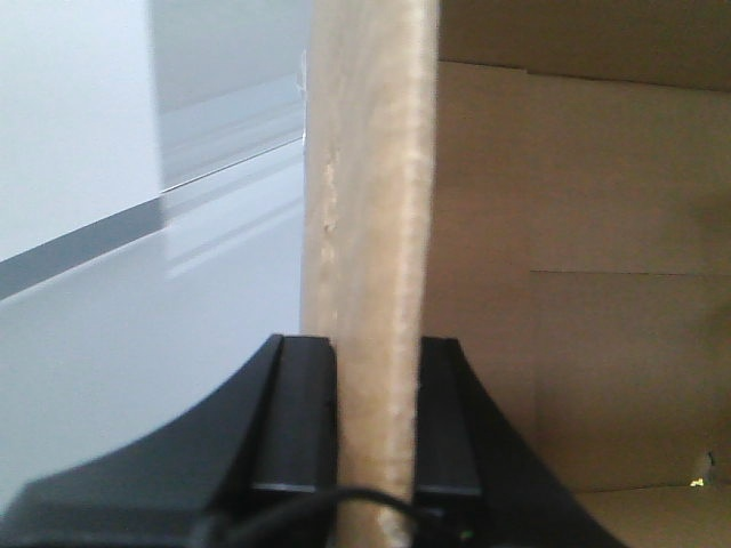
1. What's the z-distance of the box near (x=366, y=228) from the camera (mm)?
It's roughly 92 mm from the lens.
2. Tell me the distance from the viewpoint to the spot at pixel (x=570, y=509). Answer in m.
The camera is 0.068 m from the spot at pixel (x=570, y=509).
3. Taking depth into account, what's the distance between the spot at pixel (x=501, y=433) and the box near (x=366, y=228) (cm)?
Close to 3.8 cm.
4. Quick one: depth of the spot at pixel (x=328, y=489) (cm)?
Roughly 7.6 cm.
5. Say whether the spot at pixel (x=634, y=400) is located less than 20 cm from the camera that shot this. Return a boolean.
false
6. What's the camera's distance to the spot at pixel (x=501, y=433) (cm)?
The depth is 8.5 cm.
